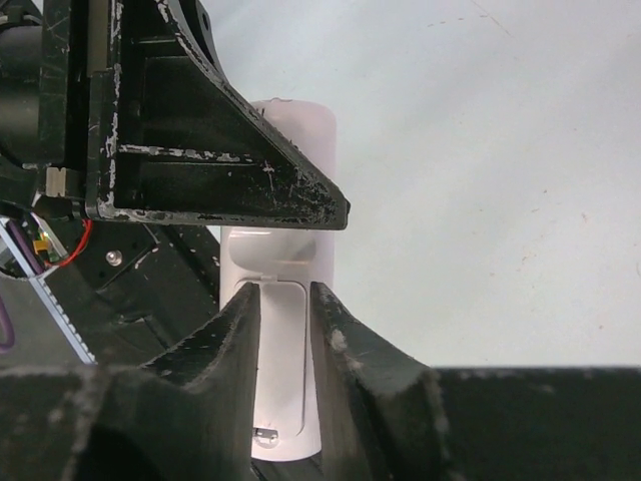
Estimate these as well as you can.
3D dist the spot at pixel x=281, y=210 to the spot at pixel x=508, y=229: 27.0 centimeters
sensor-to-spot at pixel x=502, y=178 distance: 36.8 centimeters
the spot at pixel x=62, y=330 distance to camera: 37.1 centimeters
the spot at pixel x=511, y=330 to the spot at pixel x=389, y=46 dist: 26.3 centimeters
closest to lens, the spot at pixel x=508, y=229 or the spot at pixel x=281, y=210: The spot at pixel x=281, y=210
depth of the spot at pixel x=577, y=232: 35.8 centimeters
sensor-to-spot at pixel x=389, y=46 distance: 39.1 centimeters
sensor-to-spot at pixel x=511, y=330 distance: 35.0 centimeters
